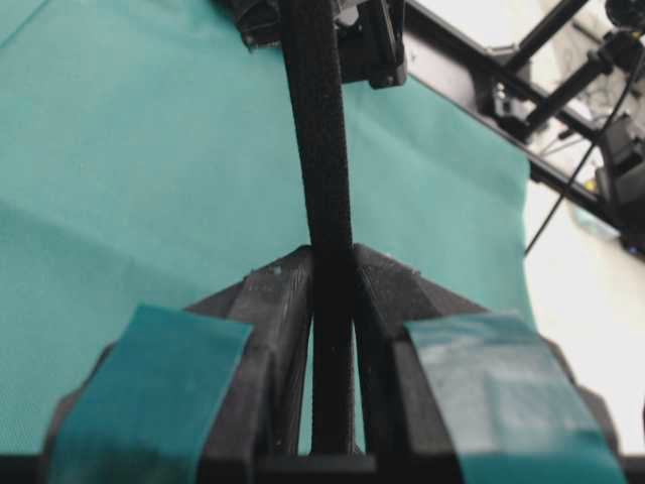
<question>Let me know the depth of the point at <143, 458>. I need it in m.</question>
<answer>Roughly 0.062 meters from the viewpoint.</answer>
<question>Need depth of the point at <147, 438> from the camera. I need it in m.</question>
<answer>0.063 meters.</answer>
<question>I'm wondering how far the point at <42, 160> is from the point at <95, 160>. I need it in m.</question>
<answer>About 0.030 meters, straight-line.</answer>
